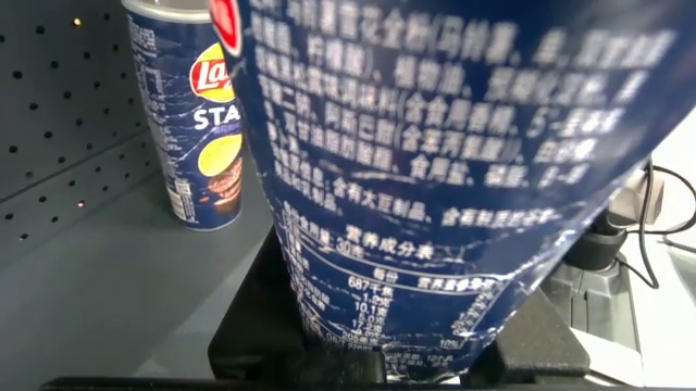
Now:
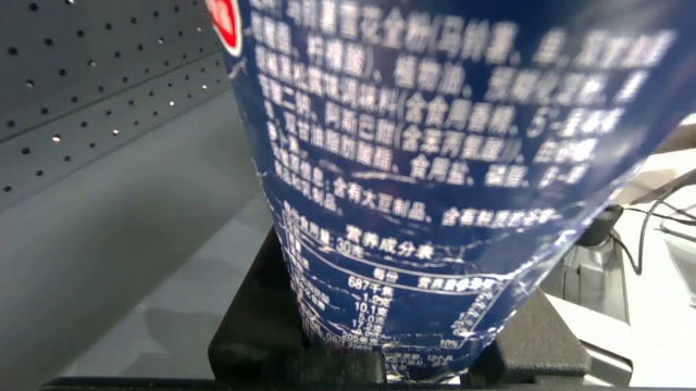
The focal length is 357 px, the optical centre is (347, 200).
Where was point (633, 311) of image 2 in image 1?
[642, 335]
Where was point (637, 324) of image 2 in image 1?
[648, 351]
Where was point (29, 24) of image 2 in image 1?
[50, 80]
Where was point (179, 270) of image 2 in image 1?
[193, 315]
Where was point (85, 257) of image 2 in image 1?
[100, 304]
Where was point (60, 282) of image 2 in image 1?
[76, 332]
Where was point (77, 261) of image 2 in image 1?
[93, 308]
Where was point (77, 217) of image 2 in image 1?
[92, 262]
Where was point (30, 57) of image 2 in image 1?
[50, 110]
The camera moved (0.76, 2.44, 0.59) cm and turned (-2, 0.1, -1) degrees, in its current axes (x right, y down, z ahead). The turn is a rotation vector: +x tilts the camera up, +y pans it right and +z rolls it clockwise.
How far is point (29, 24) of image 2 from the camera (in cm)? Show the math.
Match in image 1: (50, 80)
Lens distortion: small
Without the rotation = (50, 80) rotated by (2, -0.1, 1) degrees = (47, 60)
Disparity in y = 60 − 24 = 36 px
Pixels from centre = 60 − 200 = -140 px
Depth = (focal length × move down − pixels from centre × move ahead) ÷ disparity = (357 × 2.44 − (-140) × 0.59) ÷ 36 = (871.08 − (-82.6)) ÷ 36 = 953.68 ÷ 36 = 26.5 cm
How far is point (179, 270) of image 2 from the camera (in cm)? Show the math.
Match in image 1: (193, 315)
Lens distortion: small
Without the rotation = (193, 315) rotated by (2, -0.1, 1) degrees = (192, 299)
Disparity in y = 299 − 270 = 29 px
Pixels from centre = 299 − 200 = 99 px
Depth = (focal length × move down − pixels from centre × move ahead) ÷ disparity = (357 × 2.44 − 99 × 0.59) ÷ 29 = (871.08 − 58.41) ÷ 29 = 812.67 ÷ 29 = 28.0 cm
